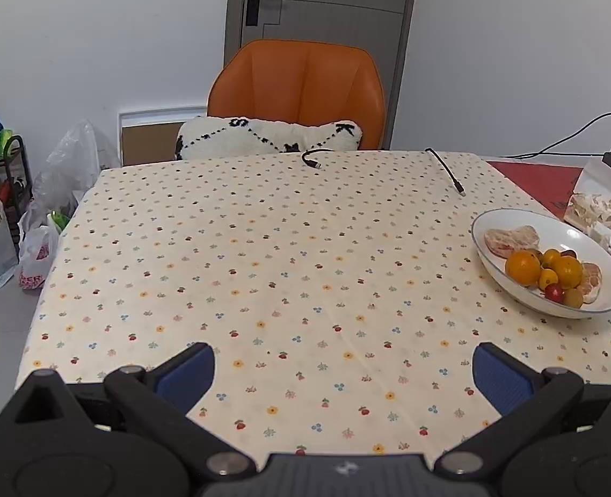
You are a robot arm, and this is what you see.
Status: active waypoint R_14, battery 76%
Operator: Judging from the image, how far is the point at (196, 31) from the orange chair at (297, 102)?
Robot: 33.6 inches.
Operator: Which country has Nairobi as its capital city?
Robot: Kenya
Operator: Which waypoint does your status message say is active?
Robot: R_14
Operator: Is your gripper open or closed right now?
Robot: Open
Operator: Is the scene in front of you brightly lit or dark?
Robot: Brightly lit
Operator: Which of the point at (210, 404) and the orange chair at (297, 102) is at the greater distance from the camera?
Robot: The orange chair at (297, 102).
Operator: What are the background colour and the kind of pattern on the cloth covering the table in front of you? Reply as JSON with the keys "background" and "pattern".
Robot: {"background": "cream", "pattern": "small scattered floral print"}
